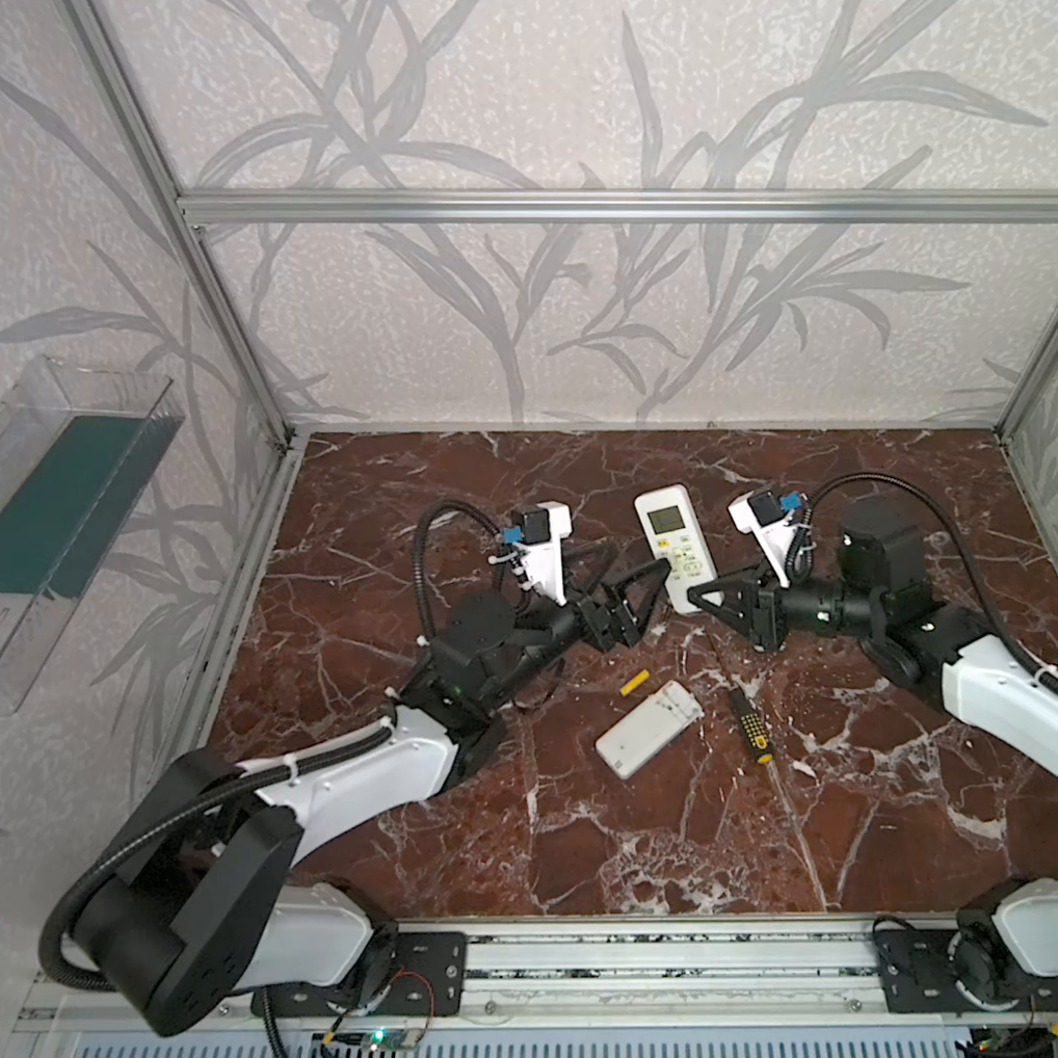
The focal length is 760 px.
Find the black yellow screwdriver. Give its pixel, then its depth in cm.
(758, 734), 89.6 cm
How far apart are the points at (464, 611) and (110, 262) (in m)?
0.633
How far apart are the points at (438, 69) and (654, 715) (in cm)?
79.3
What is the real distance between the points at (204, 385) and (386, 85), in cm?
49.0
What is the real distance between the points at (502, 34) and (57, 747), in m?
0.897
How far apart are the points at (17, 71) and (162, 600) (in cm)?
59.5
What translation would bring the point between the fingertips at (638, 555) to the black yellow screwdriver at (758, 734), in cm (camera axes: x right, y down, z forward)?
14.4, 21.9, 12.0
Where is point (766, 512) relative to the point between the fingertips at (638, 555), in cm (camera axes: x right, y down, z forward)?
11.7, -4.5, -6.1
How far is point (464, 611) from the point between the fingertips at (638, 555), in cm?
21.0
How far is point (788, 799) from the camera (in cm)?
87.1
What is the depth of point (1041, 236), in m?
1.034
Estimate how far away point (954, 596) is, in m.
1.051
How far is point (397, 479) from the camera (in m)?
1.188
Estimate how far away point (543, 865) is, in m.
0.828
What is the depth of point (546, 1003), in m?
0.746
